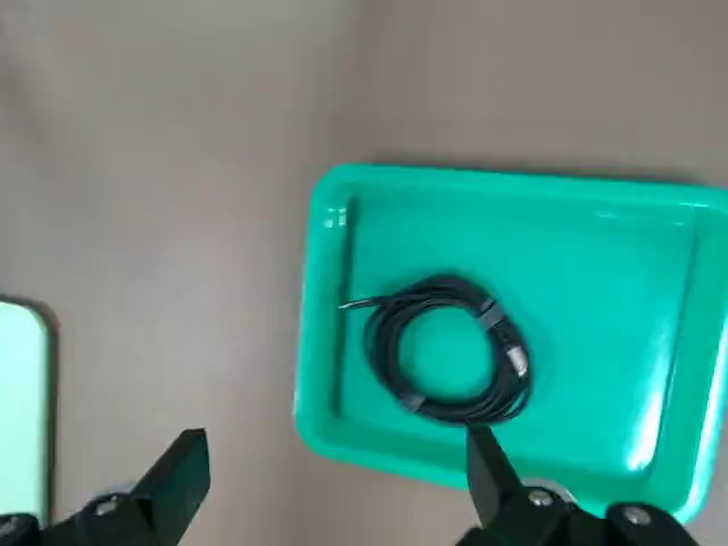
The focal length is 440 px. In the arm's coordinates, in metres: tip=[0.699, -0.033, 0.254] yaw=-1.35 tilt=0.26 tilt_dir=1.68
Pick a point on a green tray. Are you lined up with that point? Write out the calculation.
Green tray: at (597, 330)
Going straight down, the gripper lands at: (426, 313)
Offset right in the image ≈ 0.139 m
Offset up in the image ≈ -0.010 m
Image right, in the arm's axes = (cos(yaw), sin(yaw)) = (cos(-1.35), sin(-1.35)) = (0.219, -0.976)
Image up, in the arm's axes = (-sin(yaw), cos(yaw)) = (0.976, 0.219)
Move = offset right * image right + offset up * image up = 0.139 * (0.219, -0.976) + (-0.010) * (0.976, 0.219) = (0.021, -0.138) m
Target = tip + move = (0.699, -0.033) + (0.021, -0.138) = (0.720, -0.171) m
Distance to move = sqrt(0.021^2 + (-0.138)^2) = 0.140 m
Lined up (within 0.02 m)? 0.140 >= 0.02, so no
